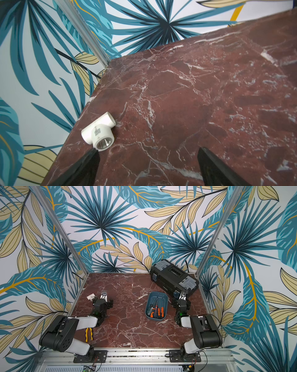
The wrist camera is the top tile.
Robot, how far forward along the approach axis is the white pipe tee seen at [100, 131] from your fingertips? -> 3.3 inches or so.
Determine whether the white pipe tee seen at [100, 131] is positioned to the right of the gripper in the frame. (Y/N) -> N
